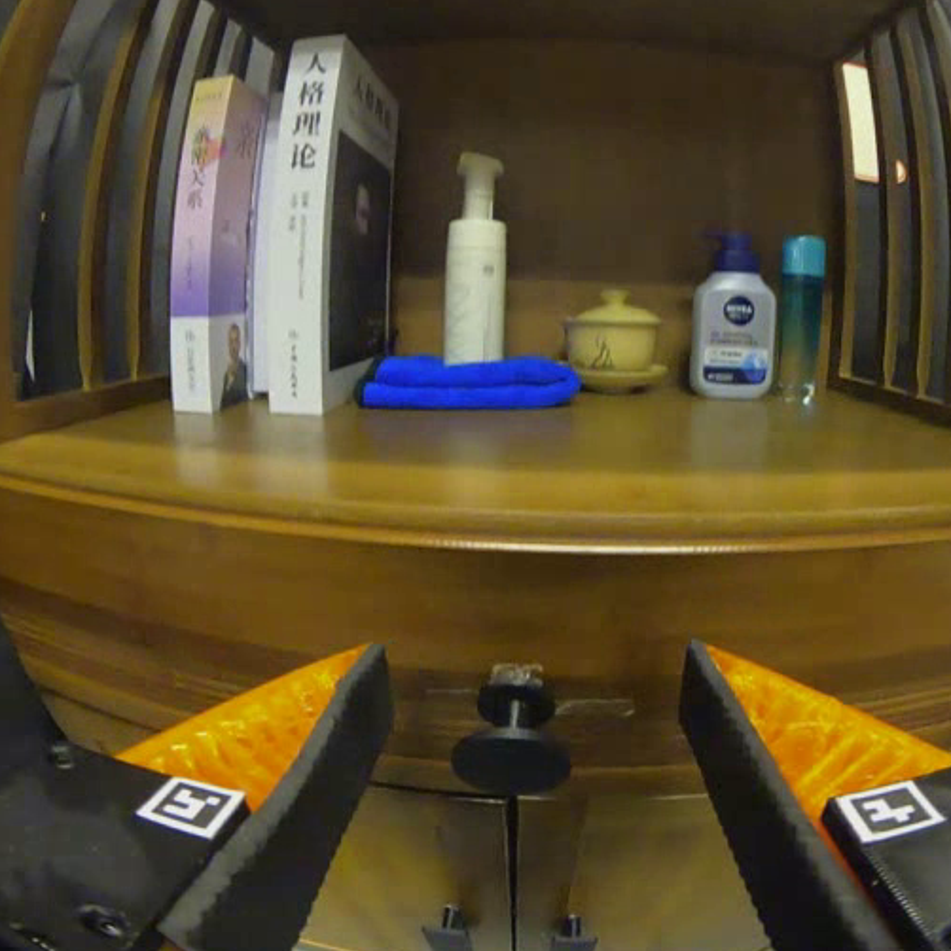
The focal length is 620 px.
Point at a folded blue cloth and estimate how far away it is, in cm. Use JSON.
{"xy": [470, 383], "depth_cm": 36.7}
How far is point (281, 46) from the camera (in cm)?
43.0
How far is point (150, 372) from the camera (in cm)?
34.5
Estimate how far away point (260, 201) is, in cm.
34.1
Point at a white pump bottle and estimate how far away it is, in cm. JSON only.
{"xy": [474, 264], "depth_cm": 41.0}
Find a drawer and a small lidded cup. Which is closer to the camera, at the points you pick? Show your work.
Drawer: pixel (540, 633), depth ≈ 18.9 cm
Small lidded cup: pixel (614, 334), depth ≈ 42.2 cm
Comparison: 18.9 < 42.2
Answer: drawer
